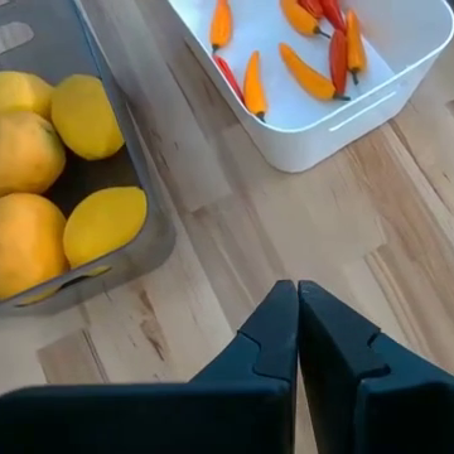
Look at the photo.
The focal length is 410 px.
What's the grasp width for the yellow lemon at [83, 119] in centimeters?
Answer: The physical width of the yellow lemon at [83, 119] comes out to 4.0 cm.
Longest visible extent of the yellow lemon at [83, 119] in centimeters?
Answer: The physical length of the yellow lemon at [83, 119] comes to roughly 6.3 cm.
